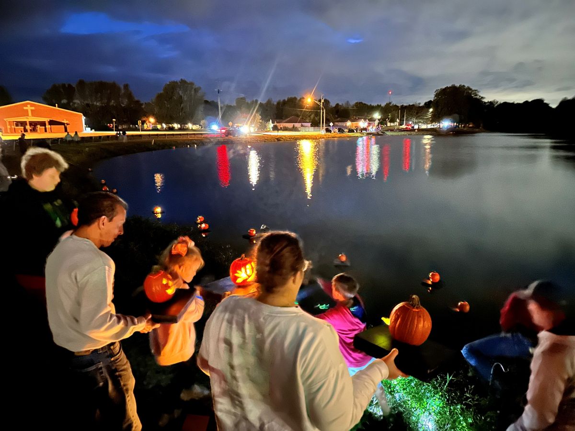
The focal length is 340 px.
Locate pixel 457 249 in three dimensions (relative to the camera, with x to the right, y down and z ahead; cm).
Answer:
(641, 129, 1274)

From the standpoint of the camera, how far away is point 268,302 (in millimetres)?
1624

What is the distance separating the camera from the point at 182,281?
4109 millimetres

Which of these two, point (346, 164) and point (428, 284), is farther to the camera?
point (346, 164)

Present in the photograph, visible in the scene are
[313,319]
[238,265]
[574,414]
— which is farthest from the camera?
[238,265]

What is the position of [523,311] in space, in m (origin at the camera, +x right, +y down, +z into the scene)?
(2.26, 0.92, 3.23)

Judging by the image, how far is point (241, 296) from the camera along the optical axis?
176 cm

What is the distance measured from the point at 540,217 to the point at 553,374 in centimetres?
1945

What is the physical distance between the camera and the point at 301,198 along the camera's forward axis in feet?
59.7

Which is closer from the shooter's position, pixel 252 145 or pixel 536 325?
pixel 536 325

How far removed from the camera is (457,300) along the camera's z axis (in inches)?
360

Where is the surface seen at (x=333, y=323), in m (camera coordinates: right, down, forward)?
(0.57, 1.36, 4.23)

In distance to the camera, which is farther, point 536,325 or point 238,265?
point 238,265

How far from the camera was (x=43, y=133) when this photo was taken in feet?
137

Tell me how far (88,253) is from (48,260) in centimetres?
41

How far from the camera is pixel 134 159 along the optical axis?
32.0 m

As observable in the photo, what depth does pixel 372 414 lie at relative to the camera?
3947mm

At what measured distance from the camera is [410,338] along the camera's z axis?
253 cm

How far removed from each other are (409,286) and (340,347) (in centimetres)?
624

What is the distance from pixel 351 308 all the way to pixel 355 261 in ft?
21.9

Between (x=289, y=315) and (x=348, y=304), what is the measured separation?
3.05 m

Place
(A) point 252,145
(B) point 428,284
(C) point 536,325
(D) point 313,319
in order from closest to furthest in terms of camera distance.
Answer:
(D) point 313,319, (C) point 536,325, (B) point 428,284, (A) point 252,145

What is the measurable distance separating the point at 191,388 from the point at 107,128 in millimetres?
83782
